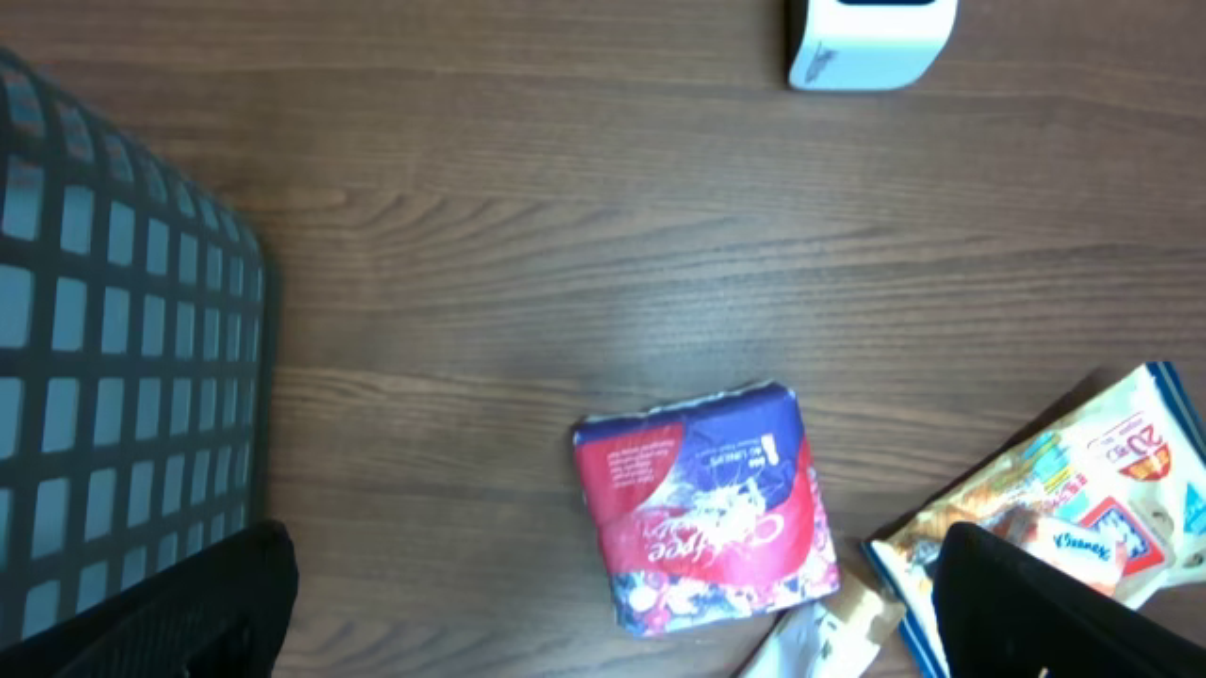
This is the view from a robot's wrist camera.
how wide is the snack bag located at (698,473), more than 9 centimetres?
Yes
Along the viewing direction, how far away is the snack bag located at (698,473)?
Around 34.8 centimetres
